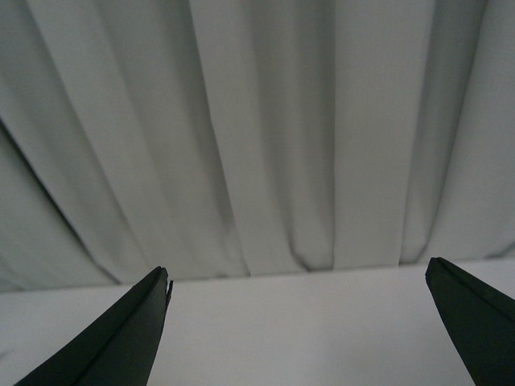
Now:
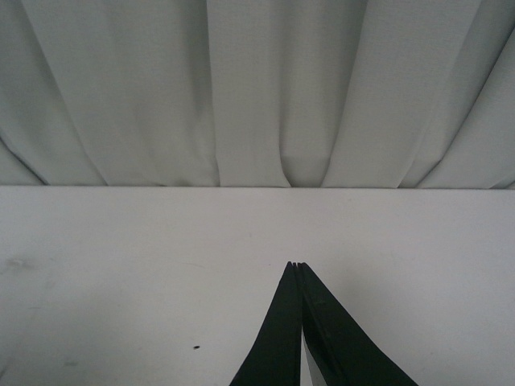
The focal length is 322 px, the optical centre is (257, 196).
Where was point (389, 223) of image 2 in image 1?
[392, 299]
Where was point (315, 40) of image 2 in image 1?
[301, 181]
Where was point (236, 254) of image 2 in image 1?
[266, 336]
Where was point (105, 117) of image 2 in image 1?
[161, 240]
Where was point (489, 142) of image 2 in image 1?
[462, 228]
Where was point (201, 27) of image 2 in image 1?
[221, 183]
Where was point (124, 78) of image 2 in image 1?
[172, 218]
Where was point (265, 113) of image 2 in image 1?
[275, 229]
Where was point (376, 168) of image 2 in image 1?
[373, 254]
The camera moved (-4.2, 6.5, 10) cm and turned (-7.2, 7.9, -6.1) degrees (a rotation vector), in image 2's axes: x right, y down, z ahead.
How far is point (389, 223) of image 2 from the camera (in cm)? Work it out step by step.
In image 1: (392, 299)
Lens distortion: small
Without the rotation = (392, 299) rotated by (7.2, -7.9, 6.1) degrees = (330, 263)
Shift in x = 330 - 389 = -59 px
Pixels from centre = 330 - 257 = 73 px
Depth = (focal length · move right - pixels from centre · move ahead) / shift = (322 · (-4.2) - 73 · 10) / (-59) = (-1352.4 - 730) / (-59) = -2082.4 / (-59) = 35.3 cm
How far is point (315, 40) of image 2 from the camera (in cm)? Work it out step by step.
In image 1: (301, 181)
Lens distortion: small
Without the rotation = (301, 181) rotated by (7.2, -7.9, 6.1) degrees = (260, 143)
Shift in y = 143 - 40 = 103 px
Pixels from centre = 143 - 196 = -53 px
Depth = (focal length · move down - pixels from centre · move ahead) / shift = (322 · 6.5 - (-53) · 10) / 103 = (2093 - (-530)) / 103 = 2623 / 103 = 25.5 cm
